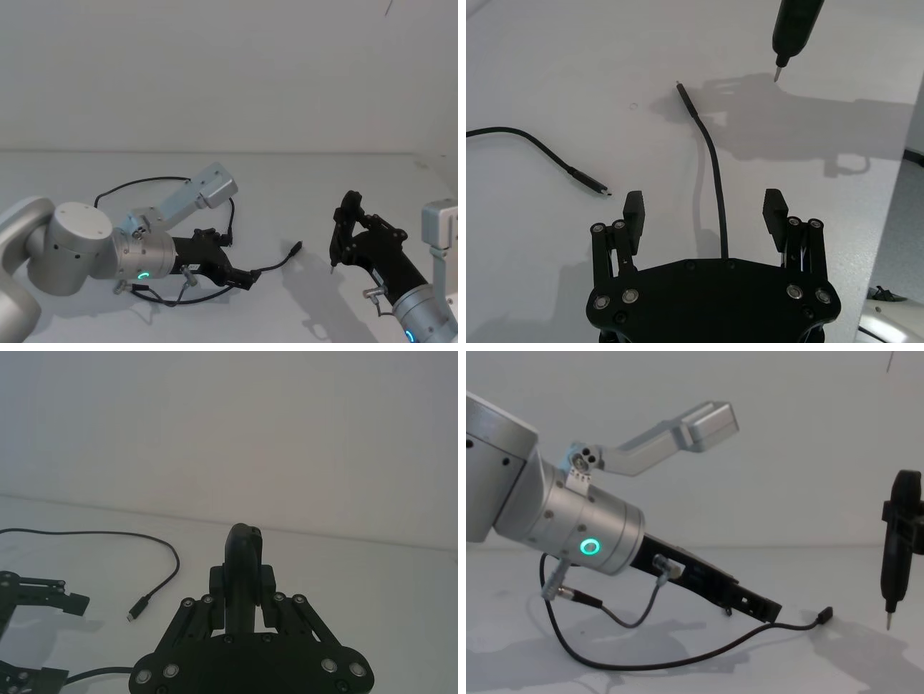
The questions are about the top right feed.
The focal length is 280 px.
Query: distance camera the plug at [682, 94]
Result: 28.2cm
Query: Find the distance between the point at [578, 116] and the camera.
Result: 26.1cm
Query: The point at [597, 209] and the point at [774, 283]: which one is nearer to the camera?
Result: the point at [774, 283]
